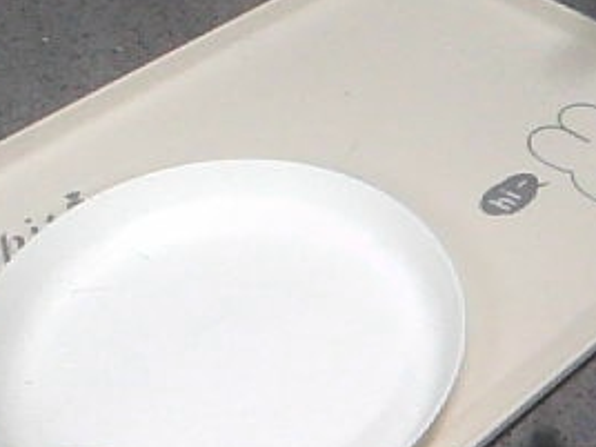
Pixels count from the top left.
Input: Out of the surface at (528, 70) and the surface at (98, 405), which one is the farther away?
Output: The surface at (528, 70).
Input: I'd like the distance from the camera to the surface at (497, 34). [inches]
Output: About 21.8 inches.
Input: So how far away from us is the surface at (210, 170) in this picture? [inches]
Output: About 18.4 inches.
